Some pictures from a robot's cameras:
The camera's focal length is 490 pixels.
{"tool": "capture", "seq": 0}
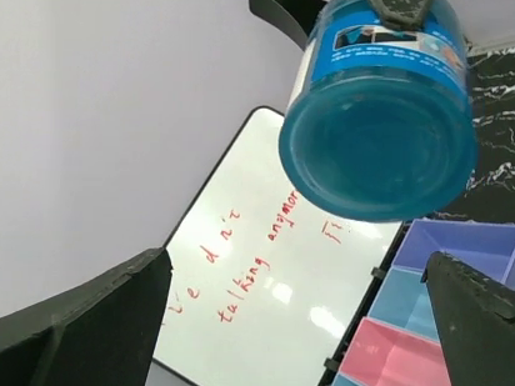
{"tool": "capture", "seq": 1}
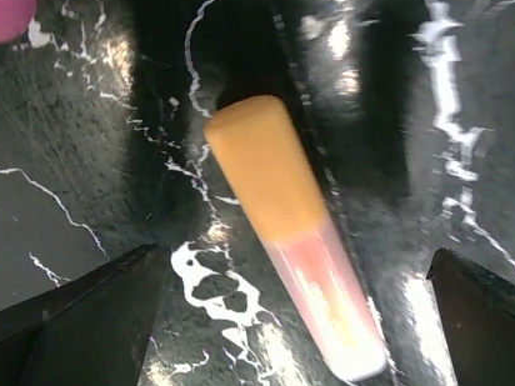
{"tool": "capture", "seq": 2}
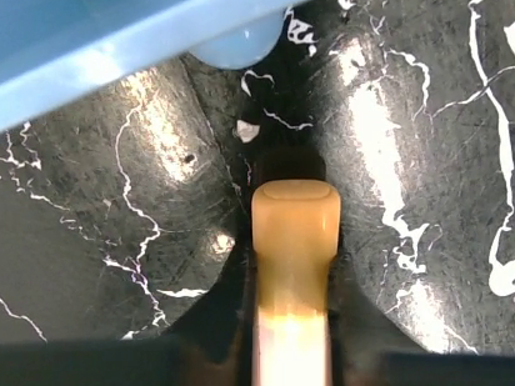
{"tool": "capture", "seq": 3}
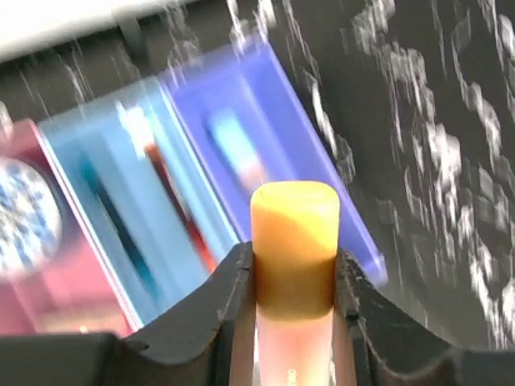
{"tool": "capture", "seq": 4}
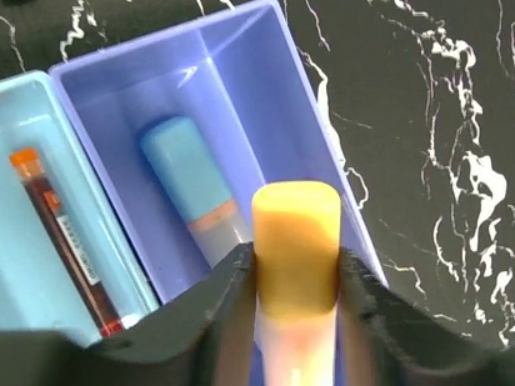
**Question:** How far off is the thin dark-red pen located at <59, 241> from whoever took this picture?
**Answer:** 19.8 centimetres

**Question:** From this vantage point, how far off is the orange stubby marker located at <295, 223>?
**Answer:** 12.7 centimetres

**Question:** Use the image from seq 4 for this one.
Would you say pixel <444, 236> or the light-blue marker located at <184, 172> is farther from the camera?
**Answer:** pixel <444, 236>

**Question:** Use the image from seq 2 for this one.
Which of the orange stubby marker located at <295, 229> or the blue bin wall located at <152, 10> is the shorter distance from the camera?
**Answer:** the blue bin wall

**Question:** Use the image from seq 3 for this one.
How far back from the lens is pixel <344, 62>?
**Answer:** 40.1 centimetres

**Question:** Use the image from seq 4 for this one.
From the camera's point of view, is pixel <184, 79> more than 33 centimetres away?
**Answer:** no

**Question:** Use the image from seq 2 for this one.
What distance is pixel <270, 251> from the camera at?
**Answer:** 13.0 centimetres

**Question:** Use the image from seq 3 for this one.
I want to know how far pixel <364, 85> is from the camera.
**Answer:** 40.2 centimetres

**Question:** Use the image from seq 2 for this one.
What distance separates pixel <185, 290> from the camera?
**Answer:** 16.1 centimetres

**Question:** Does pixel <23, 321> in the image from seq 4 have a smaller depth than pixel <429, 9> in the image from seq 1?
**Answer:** no

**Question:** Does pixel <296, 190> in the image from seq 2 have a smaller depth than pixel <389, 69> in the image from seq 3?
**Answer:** yes

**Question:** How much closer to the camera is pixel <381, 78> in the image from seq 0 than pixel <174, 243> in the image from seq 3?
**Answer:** 22.5 centimetres

